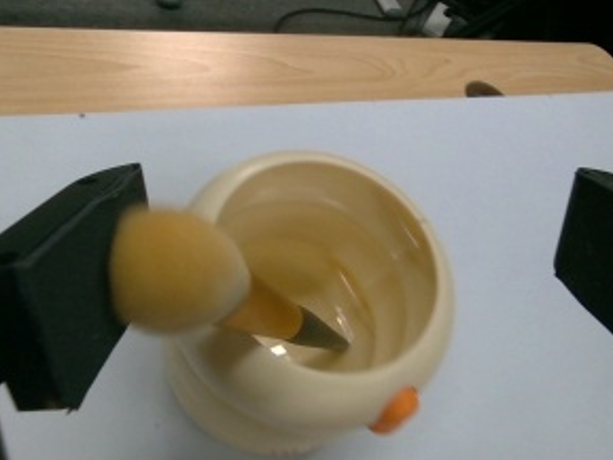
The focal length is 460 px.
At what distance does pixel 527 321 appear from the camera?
0.283 meters

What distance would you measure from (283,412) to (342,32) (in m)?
1.586

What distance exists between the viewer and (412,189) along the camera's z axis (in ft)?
1.030

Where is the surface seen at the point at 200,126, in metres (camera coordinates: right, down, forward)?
(-0.066, -0.065, 0.293)

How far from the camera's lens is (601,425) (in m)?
0.258

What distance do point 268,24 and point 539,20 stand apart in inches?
32.97

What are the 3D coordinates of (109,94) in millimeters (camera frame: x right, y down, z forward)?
(-132, -91, 315)

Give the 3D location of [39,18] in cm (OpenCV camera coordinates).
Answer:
(-68.5, -54.5, 121.4)

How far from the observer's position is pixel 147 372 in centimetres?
21.1

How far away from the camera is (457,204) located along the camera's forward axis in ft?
1.045

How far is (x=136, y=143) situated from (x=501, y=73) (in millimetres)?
373

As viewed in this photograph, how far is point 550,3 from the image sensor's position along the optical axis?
1.328 metres

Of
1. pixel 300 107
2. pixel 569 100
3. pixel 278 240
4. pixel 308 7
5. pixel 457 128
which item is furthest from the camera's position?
pixel 308 7

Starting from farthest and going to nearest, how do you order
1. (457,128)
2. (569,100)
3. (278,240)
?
(569,100), (457,128), (278,240)

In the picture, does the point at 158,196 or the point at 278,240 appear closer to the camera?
the point at 278,240

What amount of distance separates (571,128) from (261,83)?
0.284m

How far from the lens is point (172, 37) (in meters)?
0.362

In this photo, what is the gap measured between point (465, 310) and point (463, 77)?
0.869ft

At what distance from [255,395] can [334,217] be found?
0.287 feet

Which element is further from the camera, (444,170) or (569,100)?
(569,100)

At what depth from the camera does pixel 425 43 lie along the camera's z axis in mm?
456

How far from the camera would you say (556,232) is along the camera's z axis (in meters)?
0.333

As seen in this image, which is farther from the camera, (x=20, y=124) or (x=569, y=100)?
(x=569, y=100)
